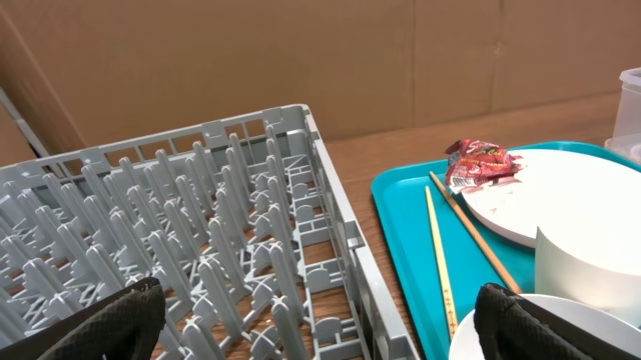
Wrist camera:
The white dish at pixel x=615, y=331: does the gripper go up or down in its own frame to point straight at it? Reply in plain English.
You'd move down.
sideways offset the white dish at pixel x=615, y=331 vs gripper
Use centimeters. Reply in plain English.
Something like 17.4 cm to the right.
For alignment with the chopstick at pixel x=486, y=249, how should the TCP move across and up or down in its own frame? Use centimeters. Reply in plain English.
It's 16.0 cm to the right and 12.5 cm down in the gripper's frame.
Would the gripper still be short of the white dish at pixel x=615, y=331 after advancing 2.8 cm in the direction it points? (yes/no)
Yes
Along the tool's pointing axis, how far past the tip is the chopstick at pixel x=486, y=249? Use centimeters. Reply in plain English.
18.2 cm.
